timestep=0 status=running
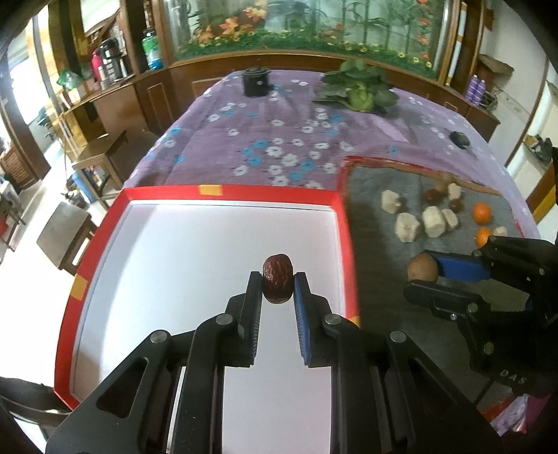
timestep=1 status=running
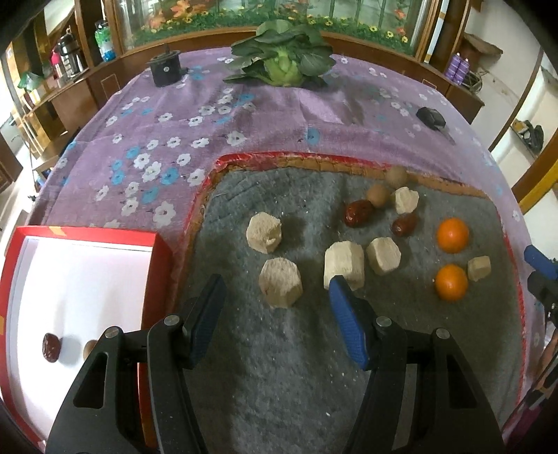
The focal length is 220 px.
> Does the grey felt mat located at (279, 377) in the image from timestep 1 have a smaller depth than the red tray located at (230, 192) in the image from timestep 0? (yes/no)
yes
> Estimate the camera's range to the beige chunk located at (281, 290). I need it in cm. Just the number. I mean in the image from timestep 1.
12.2
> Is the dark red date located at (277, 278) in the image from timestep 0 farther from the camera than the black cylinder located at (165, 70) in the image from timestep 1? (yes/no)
no
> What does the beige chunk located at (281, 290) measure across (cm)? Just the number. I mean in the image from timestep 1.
2.5
